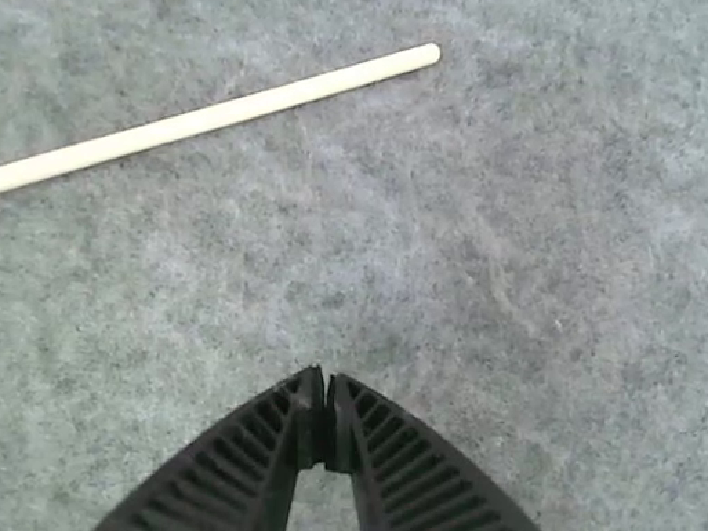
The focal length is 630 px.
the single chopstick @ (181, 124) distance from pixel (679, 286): 14.7 cm
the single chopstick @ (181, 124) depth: 16.3 cm
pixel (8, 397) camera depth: 14.5 cm
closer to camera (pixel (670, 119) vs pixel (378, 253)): pixel (378, 253)
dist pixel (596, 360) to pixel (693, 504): 4.7 cm
